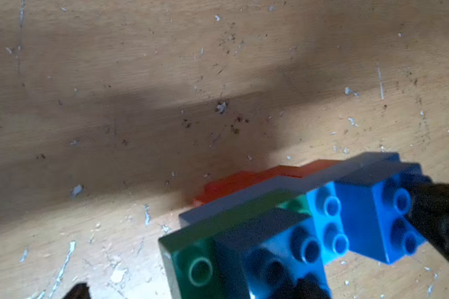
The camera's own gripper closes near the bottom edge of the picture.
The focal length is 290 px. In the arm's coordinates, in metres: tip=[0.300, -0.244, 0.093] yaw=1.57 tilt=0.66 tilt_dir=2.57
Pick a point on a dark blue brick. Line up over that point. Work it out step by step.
Dark blue brick: pixel (271, 268)
Where the gripper would land: (186, 295)
Offset right in the image ≈ 0.020 m
Offset up in the image ≈ 0.011 m
Image right, in the arm's axes = (cos(yaw), sin(yaw)) = (cos(1.57), sin(1.57)) = (0.001, 1.000)
Image up, in the arm's axes = (-sin(yaw), cos(yaw)) = (-1.000, 0.001)
Move = offset right · image right + offset up · image up = 0.020 · (0.001, 1.000) + 0.011 · (-1.000, 0.001) = (-0.011, 0.020) m
Goal = tip + move = (0.300, -0.244) + (-0.011, 0.020) = (0.289, -0.224) m
Distance to move = √((-0.011)² + 0.020²) = 0.023 m
Lined up before the move (within 0.02 m)? 0.023 ≥ 0.02, so no
